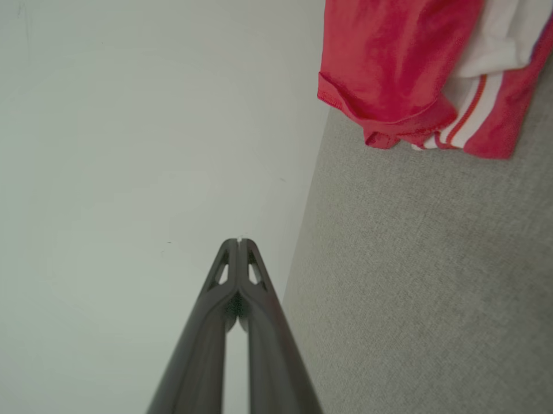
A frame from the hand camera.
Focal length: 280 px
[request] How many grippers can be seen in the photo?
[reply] There is one gripper in view.
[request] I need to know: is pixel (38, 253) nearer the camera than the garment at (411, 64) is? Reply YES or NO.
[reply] NO.
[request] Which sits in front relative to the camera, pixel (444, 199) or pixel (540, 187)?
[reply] Pixel (540, 187).
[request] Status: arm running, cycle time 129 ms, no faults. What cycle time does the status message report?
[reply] 129 ms
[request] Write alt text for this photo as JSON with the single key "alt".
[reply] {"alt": "A gripper pointing toward a grey surface beside a white area, with red and white fabric at the upper right"}
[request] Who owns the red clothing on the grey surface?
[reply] Can't tell from the photo.
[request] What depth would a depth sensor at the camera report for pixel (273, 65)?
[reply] ~36.6 centimeters.
